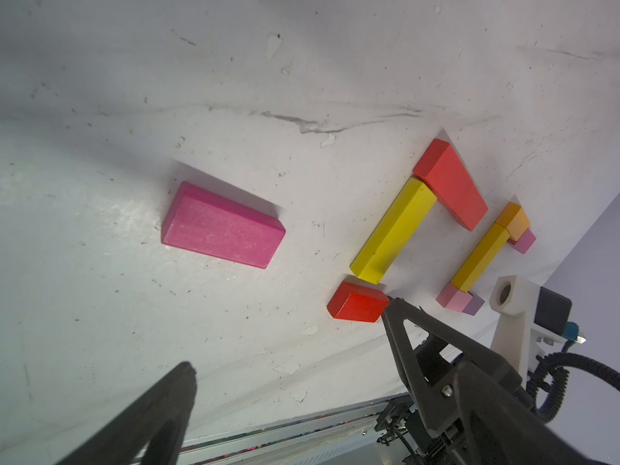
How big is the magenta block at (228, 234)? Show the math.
Physical span ≈ 6.0 cm
Endpoints: (169, 210), (274, 253)
Apparent span = √((274 - 169)² + (253 - 210)²) = 113 px
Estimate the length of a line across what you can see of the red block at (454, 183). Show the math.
Physical span ≈ 3.4 cm
Endpoints: (438, 198), (467, 172)
Apparent span = √((467 - 438)² + (198 - 172)²) = 39 px
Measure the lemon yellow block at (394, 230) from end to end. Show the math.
Physical span ≈ 8.9 cm
Endpoints: (361, 279), (426, 184)
Apparent span = √((426 - 361)² + (279 - 184)²) = 115 px
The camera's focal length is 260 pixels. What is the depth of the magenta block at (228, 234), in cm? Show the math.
Distance = focal length × physical span / apparent span = 260 × 6.0 / 113 = 13.8 cm
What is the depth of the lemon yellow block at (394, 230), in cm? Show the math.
Distance = focal length × physical span / apparent span = 260 × 8.9 / 115 = 20.1 cm
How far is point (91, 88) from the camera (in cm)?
10.2
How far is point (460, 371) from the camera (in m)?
0.094
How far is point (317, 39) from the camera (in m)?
0.133
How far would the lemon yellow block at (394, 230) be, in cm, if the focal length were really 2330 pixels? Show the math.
Distance = focal length × physical span / apparent span = 2330 × 8.9 / 115 = 180.3 cm
